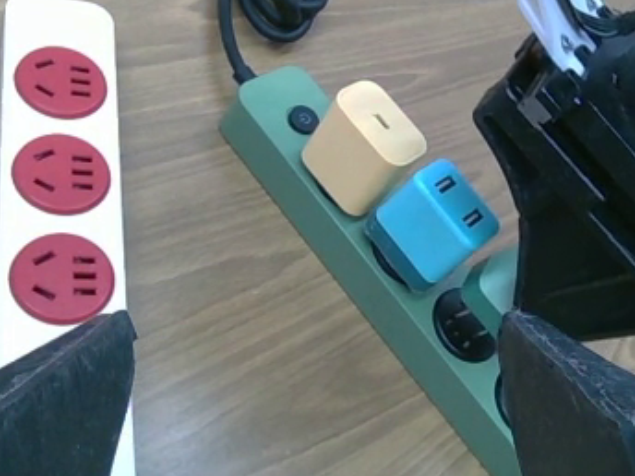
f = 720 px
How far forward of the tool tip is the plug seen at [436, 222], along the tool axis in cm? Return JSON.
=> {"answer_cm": 11.2}
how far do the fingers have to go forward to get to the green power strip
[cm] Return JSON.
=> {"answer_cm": 17.7}
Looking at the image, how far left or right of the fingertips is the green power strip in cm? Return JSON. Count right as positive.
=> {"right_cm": -3.6}
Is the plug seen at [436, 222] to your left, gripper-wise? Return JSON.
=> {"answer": false}
